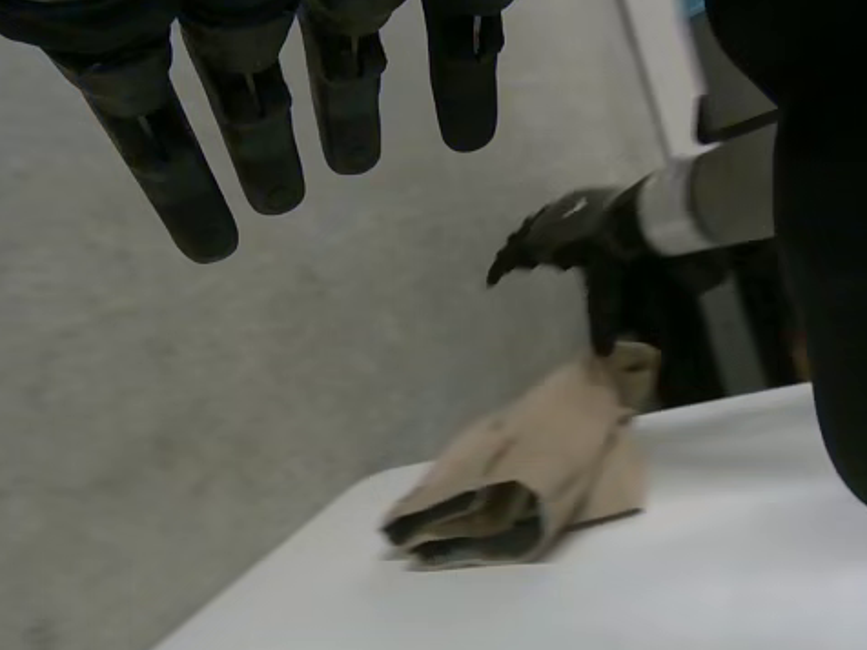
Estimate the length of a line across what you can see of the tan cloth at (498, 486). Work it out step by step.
Physical span ≈ 22.3 cm
Endpoints: (390, 538), (622, 428)
Span in pixels = √((622 − 390)² + (538 − 428)²) = 257 px
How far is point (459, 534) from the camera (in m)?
0.579
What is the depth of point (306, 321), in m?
0.930
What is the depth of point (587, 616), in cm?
44.6
